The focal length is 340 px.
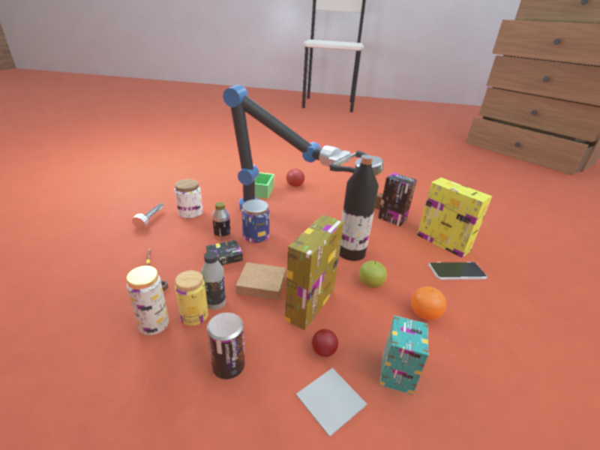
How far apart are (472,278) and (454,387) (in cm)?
38.3

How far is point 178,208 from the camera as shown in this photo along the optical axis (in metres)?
1.150

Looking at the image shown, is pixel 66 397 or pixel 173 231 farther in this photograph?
pixel 173 231

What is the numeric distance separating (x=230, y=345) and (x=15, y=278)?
0.666 meters

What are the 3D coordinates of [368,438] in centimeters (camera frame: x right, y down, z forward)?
(11.9, 36.9, 58.5)

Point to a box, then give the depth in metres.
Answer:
(226, 252), 0.971 metres

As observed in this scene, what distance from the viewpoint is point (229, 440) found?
569 millimetres

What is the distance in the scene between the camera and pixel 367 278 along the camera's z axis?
0.882m

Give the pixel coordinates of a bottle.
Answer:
(214, 281)

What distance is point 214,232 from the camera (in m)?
1.064

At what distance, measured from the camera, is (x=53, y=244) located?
100.0 centimetres

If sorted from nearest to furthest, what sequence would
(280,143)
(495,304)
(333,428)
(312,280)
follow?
(333,428)
(312,280)
(495,304)
(280,143)

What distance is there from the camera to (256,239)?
105.2cm

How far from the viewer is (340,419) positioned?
606mm

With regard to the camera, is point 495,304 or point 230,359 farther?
point 495,304

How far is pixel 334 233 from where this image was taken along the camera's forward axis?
0.752 meters

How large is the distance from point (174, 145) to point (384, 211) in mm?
1177

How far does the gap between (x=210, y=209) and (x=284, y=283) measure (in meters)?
0.478

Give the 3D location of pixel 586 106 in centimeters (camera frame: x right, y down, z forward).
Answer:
(138.1, -57.2, 162.8)
